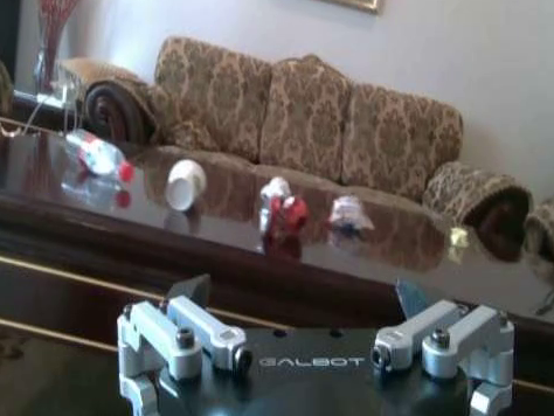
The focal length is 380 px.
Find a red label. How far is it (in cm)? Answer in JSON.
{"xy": [97, 156], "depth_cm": 93.8}
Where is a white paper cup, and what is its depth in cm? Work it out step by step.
Position in the image: (184, 184)
Edges: (167, 177), (201, 194)
Size in pixels = √((201 − 167)² + (194 − 177)²) = 38 px
Real size ≈ 7.9 cm
Distance = focal length × real size ÷ size in pixels = 380 × 7.9 ÷ 38 = 79.0 cm
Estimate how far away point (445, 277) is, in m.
0.835
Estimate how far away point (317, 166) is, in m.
2.558
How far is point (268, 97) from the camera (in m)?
2.632
